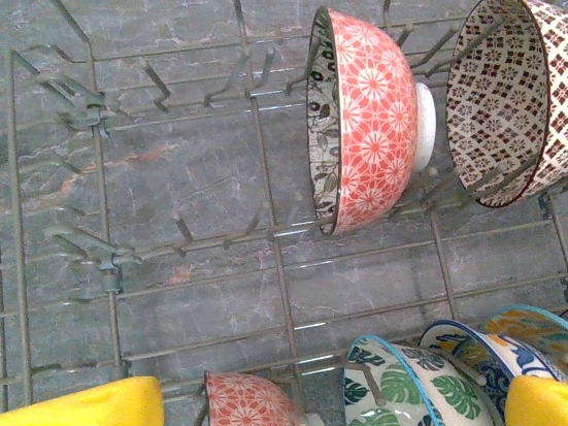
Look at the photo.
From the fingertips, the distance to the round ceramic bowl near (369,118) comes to 11.7 cm.
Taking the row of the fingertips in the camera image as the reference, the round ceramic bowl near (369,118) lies above it.
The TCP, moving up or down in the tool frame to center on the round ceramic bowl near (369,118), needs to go 4.6 cm up.
